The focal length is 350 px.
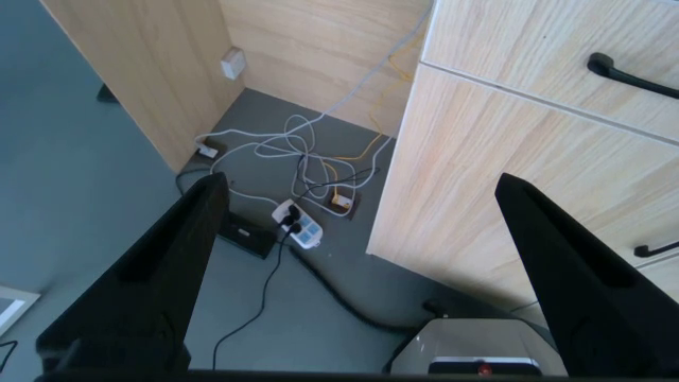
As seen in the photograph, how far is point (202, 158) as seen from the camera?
47.15 inches

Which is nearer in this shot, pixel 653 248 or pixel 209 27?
pixel 653 248

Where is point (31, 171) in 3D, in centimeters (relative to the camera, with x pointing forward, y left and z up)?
(117.8, 104.2, 8.8)

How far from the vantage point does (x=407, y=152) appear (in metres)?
0.571

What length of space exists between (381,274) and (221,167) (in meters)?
0.640

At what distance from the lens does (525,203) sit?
11.6 centimetres

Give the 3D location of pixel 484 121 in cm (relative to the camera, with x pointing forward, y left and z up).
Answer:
(45.8, -18.6, 9.9)

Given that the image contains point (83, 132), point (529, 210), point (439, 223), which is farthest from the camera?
point (83, 132)

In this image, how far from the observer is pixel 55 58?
55.42 inches

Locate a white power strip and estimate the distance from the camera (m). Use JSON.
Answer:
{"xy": [310, 238], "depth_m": 1.073}

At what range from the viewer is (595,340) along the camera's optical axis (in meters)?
0.084

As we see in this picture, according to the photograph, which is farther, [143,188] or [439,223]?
[143,188]

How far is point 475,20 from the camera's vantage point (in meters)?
0.355

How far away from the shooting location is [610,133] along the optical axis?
40.0 centimetres

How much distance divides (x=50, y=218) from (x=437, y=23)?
1.283 m

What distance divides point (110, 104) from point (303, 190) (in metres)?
0.833

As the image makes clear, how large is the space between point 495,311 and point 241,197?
2.754 ft

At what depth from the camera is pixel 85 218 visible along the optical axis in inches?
43.74
